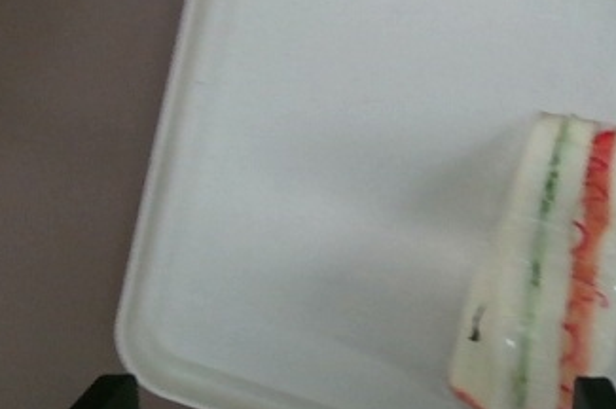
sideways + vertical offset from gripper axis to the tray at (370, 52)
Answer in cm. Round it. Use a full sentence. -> The in-plane displacement from the gripper axis to the tray at (370, 52) amounts to 1 centimetre to the left and 7 centimetres up.
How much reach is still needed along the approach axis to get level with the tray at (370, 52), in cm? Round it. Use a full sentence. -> Counting only the direction the gripper points, the tray at (370, 52) is ahead of the jaw tips by 19 centimetres.
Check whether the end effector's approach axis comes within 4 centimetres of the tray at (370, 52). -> No.
